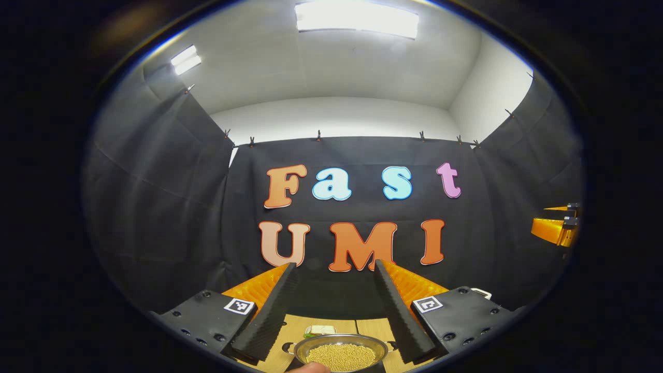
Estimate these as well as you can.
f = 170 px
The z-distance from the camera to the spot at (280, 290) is 3.7 inches.
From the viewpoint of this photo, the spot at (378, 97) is 86.1 inches away.
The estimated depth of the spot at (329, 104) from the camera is 82.9 inches.
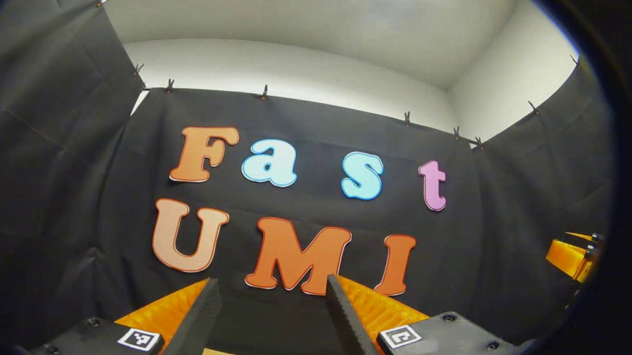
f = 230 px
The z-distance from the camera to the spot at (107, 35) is 21.2 inches.
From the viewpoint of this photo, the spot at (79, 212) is 20.2 inches away.
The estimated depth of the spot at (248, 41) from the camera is 77.3 inches.
